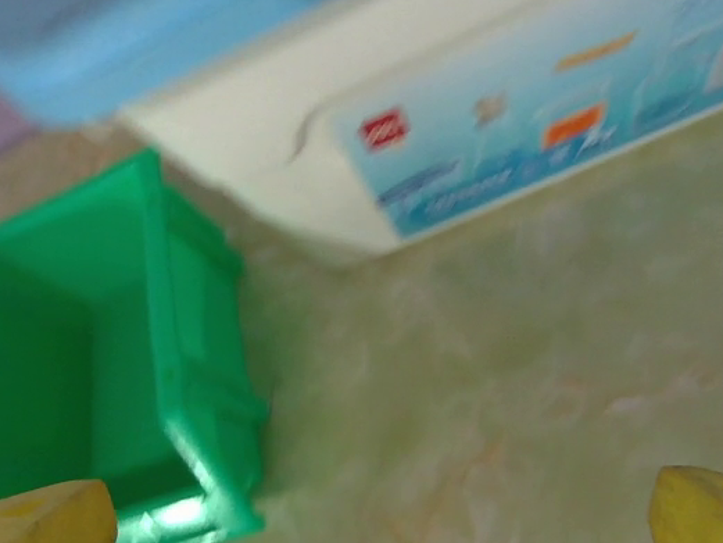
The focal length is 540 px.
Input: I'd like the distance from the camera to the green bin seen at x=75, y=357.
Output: about 31 centimetres
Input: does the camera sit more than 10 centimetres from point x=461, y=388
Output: yes
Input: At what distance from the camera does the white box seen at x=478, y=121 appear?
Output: about 20 centimetres
